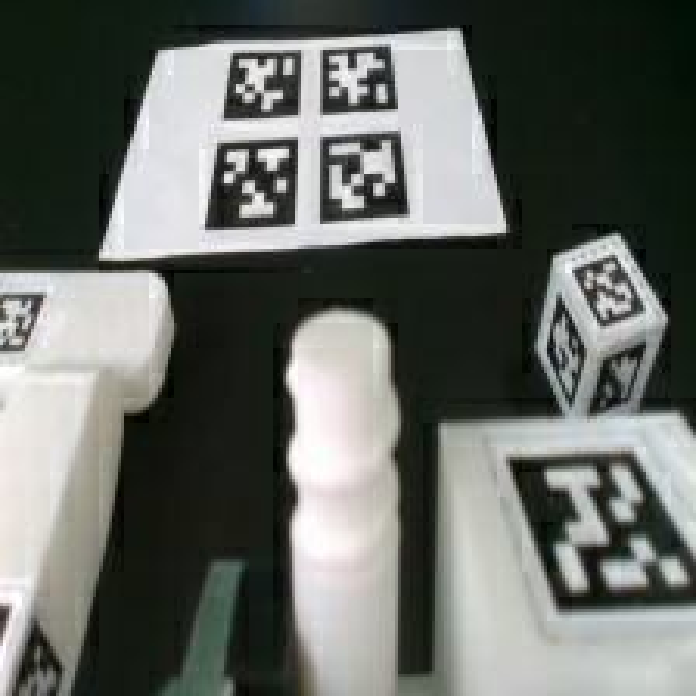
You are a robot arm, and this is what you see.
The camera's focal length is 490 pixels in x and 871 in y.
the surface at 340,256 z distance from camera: 9.8 in
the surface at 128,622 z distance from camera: 6.7 in
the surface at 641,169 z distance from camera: 10.8 in
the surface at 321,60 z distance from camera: 13.1 in
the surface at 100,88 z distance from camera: 12.7 in
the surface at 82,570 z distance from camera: 6.7 in
